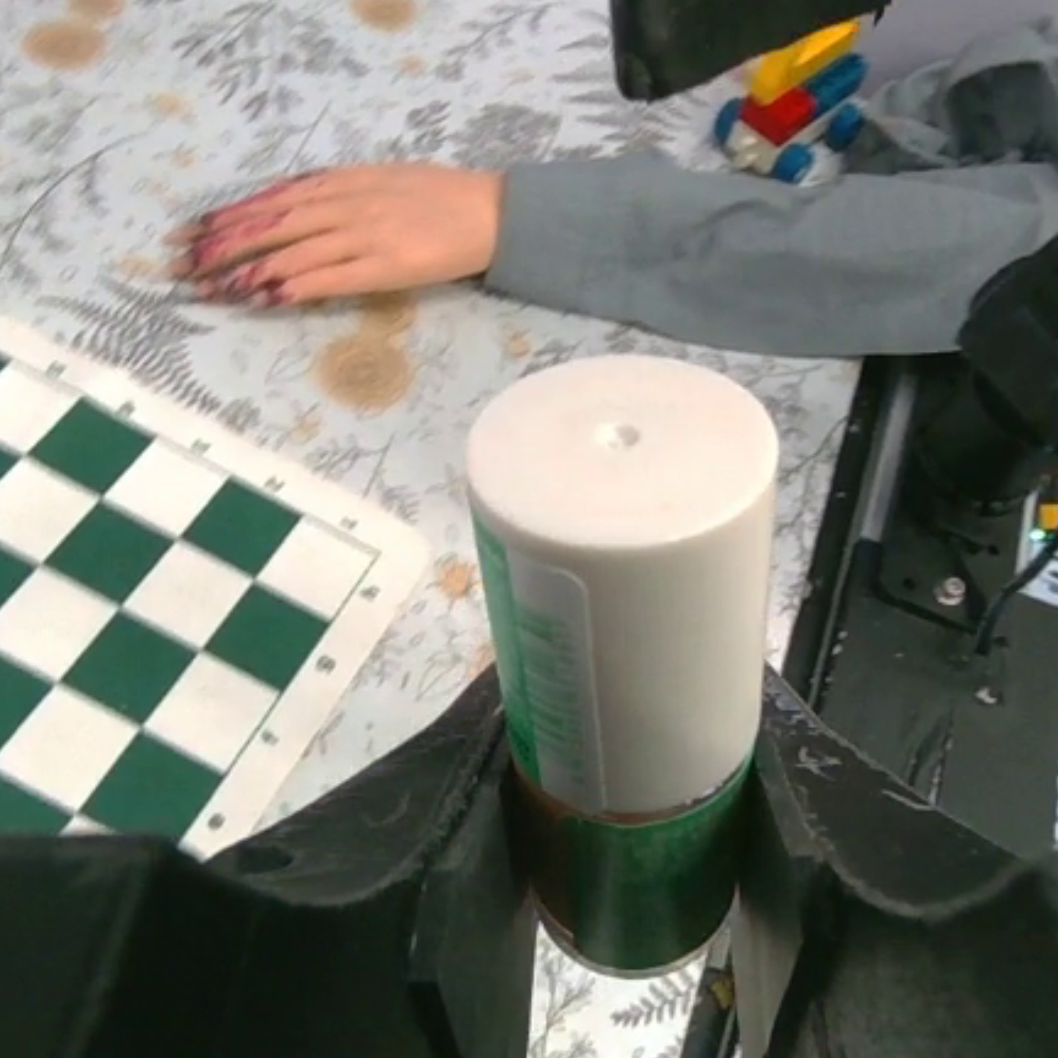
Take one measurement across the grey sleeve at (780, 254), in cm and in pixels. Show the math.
True size ≈ 9.2 cm
Opposite edges: (779, 353), (782, 184)
Size in pixels = √((782 − 779)² + (353 − 184)²) = 169 px
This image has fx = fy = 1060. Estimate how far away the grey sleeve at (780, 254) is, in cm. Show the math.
Distance from the camera = focal length × true size ÷ size in pixels = 1060 × 9.2 ÷ 169 = 57.7 cm
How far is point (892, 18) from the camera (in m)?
0.695
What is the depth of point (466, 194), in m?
0.525
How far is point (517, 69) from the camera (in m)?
0.645
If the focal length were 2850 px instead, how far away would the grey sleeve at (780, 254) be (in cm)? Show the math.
Distance from the camera = focal length × true size ÷ size in pixels = 2850 × 9.2 ÷ 169 = 155.1 cm
